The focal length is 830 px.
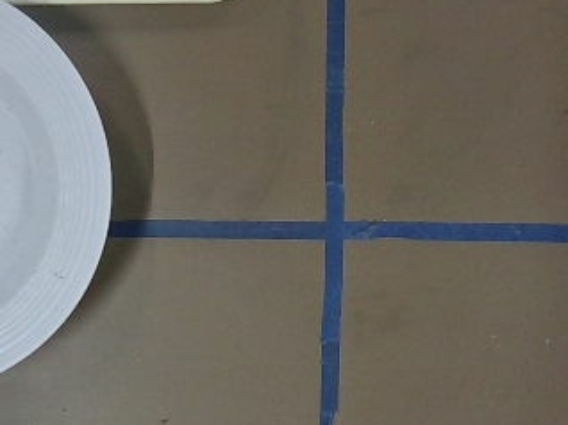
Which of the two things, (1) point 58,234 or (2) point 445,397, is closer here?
(1) point 58,234

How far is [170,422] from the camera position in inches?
18.31

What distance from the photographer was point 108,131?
45.9 cm

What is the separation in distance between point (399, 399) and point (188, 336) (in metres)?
0.123

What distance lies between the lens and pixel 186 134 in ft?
1.507

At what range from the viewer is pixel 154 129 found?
45.9cm

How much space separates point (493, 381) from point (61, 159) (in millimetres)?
266

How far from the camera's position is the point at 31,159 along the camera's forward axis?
0.446 meters

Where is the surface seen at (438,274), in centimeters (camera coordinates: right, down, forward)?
(8.5, 3.4, 46.3)

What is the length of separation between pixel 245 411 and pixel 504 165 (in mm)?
199

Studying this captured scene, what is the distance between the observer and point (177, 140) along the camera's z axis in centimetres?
45.9

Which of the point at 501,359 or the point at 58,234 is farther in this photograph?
the point at 501,359

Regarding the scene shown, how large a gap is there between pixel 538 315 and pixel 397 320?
78 mm

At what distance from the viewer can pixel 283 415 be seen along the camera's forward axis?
0.465 metres

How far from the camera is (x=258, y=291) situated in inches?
18.22

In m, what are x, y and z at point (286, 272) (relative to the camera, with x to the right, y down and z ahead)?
(0.001, 0.034, 0.463)

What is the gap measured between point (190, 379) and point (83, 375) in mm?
61

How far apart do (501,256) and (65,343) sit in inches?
9.82

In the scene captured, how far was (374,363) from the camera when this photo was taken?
0.465 meters

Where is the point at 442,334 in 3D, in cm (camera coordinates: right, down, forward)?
(8.8, 6.8, 46.4)
